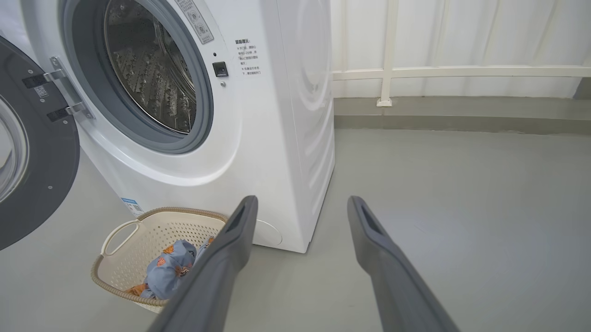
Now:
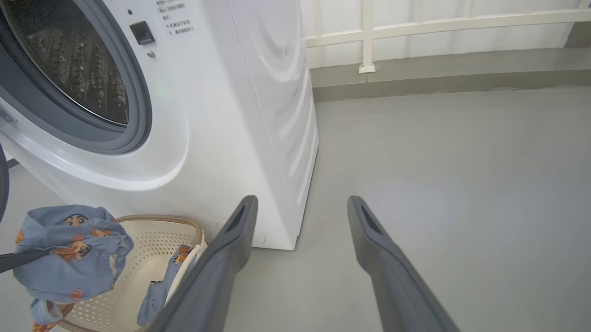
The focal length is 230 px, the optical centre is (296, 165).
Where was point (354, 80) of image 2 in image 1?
[372, 111]
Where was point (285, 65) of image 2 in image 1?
[315, 97]
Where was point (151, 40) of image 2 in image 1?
[226, 75]
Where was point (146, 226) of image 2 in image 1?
[180, 218]
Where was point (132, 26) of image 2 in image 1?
[214, 64]
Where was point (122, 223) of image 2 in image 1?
[160, 213]
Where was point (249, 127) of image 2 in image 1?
[286, 143]
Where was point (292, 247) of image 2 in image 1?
[304, 251]
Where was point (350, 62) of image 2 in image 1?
[369, 95]
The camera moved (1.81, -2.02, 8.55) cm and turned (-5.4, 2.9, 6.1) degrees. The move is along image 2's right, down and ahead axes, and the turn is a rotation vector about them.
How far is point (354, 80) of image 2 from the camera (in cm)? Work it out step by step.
Same point in image 1: (372, 111)
Lens distortion: small
Corrected for the turn = (372, 111) rotated by (5.4, -2.9, -6.1) degrees = (354, 81)
Disparity in y = 81 - 80 = 1 px, too small to triangulate
Depth by eye ≈ 99.2 cm
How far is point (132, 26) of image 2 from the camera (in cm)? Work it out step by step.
Same point in image 1: (214, 64)
Lens distortion: too large to triangulate
Depth by eye ≈ 24.0 cm
